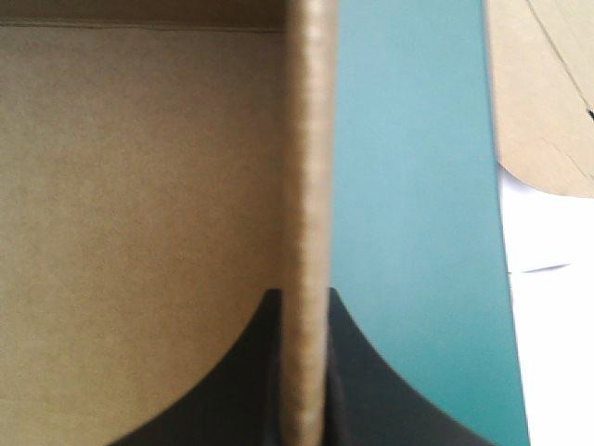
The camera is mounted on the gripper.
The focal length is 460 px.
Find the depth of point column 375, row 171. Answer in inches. 9.5
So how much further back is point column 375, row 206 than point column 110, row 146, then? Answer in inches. 3.2
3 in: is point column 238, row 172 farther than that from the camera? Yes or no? yes
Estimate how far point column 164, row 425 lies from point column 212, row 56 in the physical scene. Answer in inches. 4.8
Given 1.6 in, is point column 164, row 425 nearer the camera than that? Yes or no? no
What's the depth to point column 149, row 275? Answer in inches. 6.5
